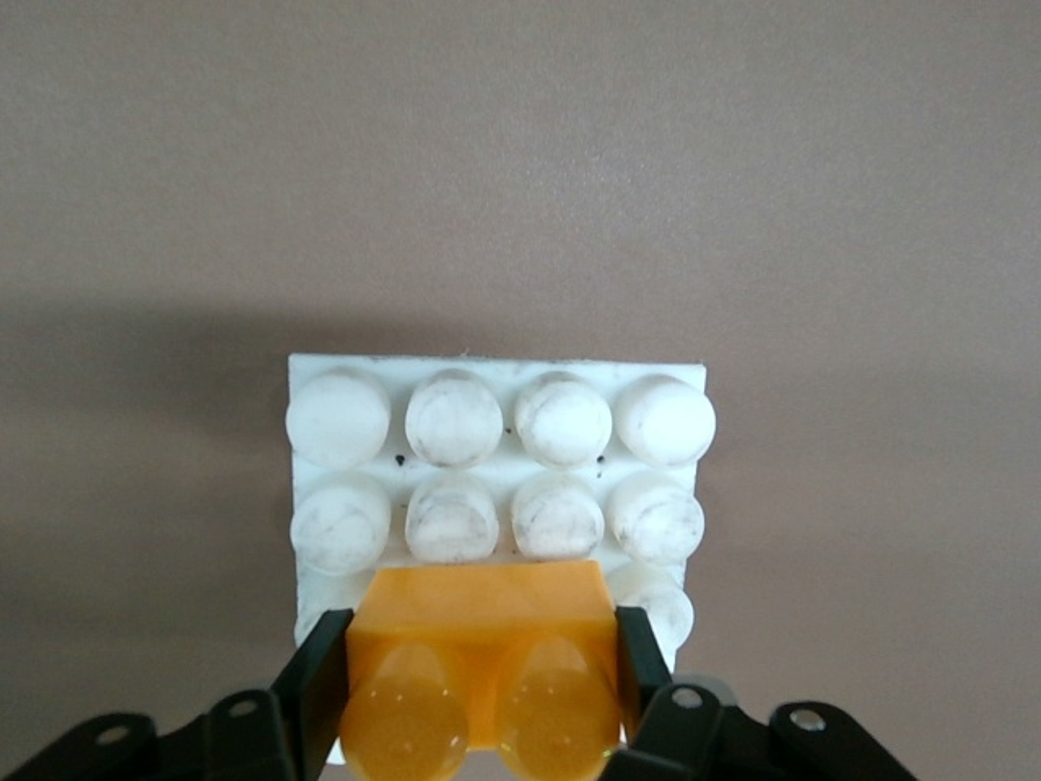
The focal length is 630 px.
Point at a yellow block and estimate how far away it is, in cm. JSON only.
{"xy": [472, 658], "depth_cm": 13.8}
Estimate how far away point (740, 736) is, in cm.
10.7
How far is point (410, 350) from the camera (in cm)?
19.0
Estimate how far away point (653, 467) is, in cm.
19.5
